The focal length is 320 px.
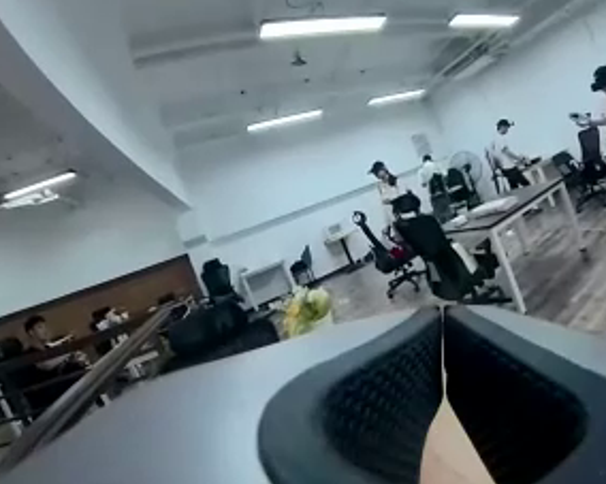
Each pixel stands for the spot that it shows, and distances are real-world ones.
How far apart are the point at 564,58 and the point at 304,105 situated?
4446 mm

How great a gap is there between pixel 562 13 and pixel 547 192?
3255mm

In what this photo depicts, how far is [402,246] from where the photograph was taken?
385.6 centimetres

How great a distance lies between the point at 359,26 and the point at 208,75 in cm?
232.9

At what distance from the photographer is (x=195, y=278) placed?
605.4 cm

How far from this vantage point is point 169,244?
5873 mm

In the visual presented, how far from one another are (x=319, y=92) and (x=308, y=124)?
0.983 metres

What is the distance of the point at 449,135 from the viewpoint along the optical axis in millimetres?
6124

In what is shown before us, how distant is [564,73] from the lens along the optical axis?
3.318 metres

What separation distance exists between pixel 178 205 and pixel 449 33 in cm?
496.1

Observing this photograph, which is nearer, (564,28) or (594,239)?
(594,239)

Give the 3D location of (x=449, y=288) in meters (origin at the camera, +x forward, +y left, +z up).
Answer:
(2.167, -0.999, -0.373)

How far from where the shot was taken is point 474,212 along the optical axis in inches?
96.26

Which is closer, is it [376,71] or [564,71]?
[564,71]

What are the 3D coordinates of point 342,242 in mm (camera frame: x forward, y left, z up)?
(6412, -747, -10)

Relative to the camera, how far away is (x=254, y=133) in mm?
5983

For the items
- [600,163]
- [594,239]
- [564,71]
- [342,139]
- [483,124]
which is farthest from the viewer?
[342,139]

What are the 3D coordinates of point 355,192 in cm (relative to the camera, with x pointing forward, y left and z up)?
(643.2, -101.0, 96.3)

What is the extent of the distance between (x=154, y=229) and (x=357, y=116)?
14.106ft

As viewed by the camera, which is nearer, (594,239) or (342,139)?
(594,239)

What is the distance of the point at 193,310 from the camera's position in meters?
3.161

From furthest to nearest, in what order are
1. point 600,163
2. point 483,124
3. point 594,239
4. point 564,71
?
point 483,124 → point 564,71 → point 600,163 → point 594,239

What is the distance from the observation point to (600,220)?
98.77 inches
